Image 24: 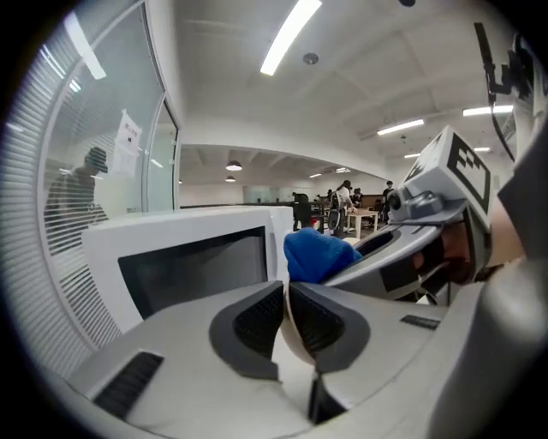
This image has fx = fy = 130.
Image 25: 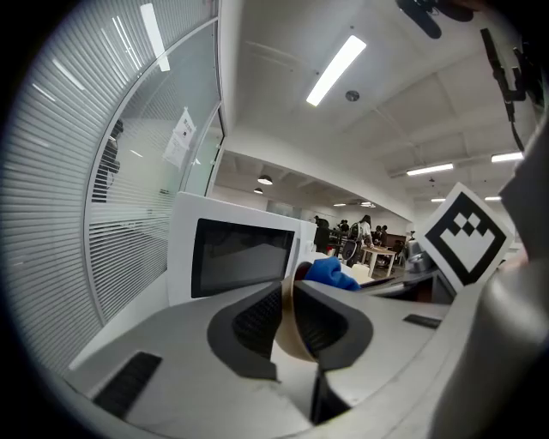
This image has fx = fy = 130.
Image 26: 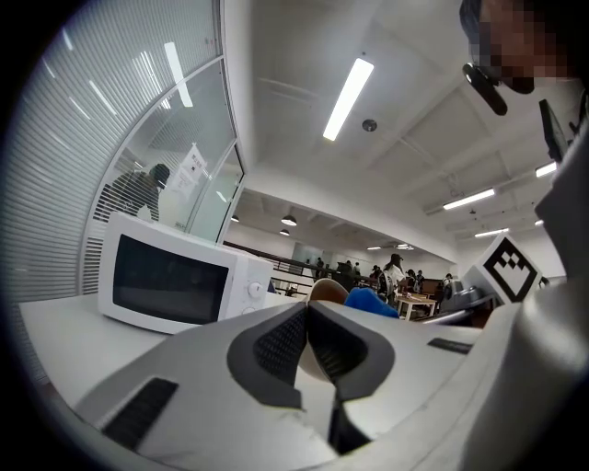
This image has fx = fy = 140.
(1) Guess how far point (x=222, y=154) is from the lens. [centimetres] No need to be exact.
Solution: 143
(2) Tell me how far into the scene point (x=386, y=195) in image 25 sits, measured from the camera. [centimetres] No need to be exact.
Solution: 363
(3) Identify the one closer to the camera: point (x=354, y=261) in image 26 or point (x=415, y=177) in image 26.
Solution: point (x=415, y=177) in image 26
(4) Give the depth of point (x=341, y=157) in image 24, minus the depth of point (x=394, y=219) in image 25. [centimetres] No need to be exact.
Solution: -96
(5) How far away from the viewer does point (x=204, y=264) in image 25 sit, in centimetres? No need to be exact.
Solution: 21
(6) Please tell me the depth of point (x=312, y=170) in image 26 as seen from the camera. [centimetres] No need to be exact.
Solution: 285
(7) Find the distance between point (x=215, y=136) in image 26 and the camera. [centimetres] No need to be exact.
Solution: 114
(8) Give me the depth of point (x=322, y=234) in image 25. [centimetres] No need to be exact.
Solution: 223
